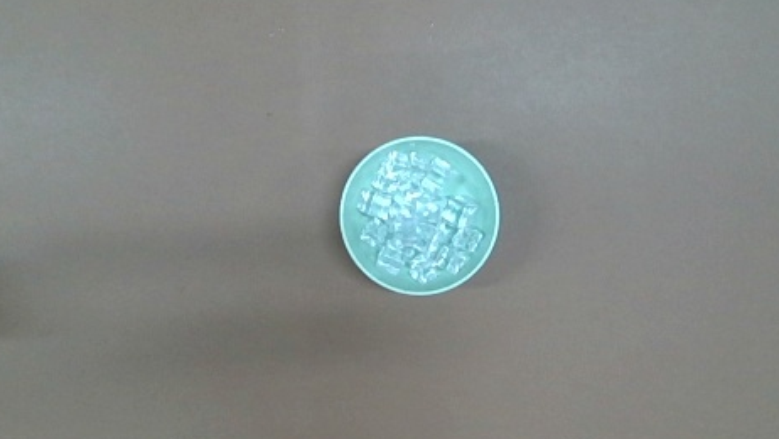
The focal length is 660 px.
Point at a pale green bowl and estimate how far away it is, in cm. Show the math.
Location: (471, 181)
Opposite edges: (339, 216), (499, 216)
Apparent size = 499 - 339 = 160 px
Physical size ≈ 13.7 cm
Distance from the camera = focal length * physical size / apparent size = 660 * 13.7 / 160 = 56.5 cm
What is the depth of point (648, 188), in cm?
59.2
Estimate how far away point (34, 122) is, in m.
0.61
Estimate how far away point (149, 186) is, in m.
0.61
